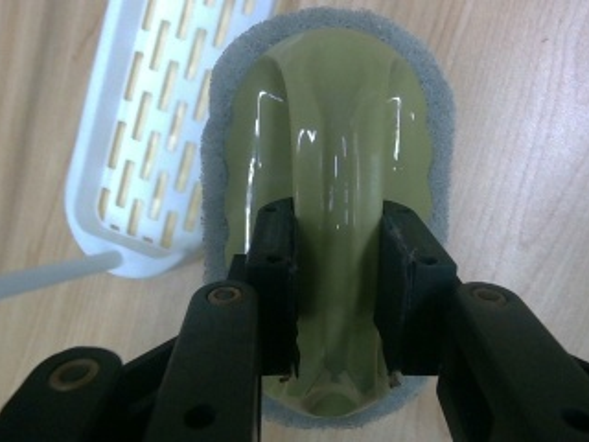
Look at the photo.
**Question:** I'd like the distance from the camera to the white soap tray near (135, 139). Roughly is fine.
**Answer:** Approximately 0.18 meters.

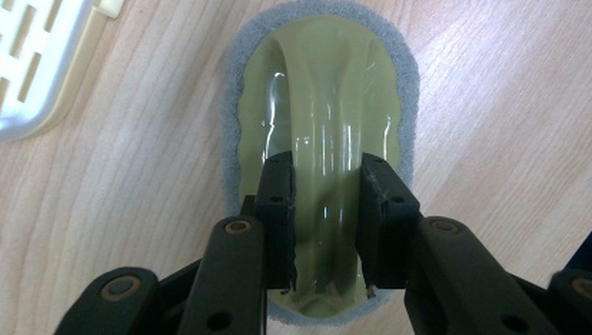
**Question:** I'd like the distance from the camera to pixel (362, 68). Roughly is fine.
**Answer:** Approximately 0.09 meters.

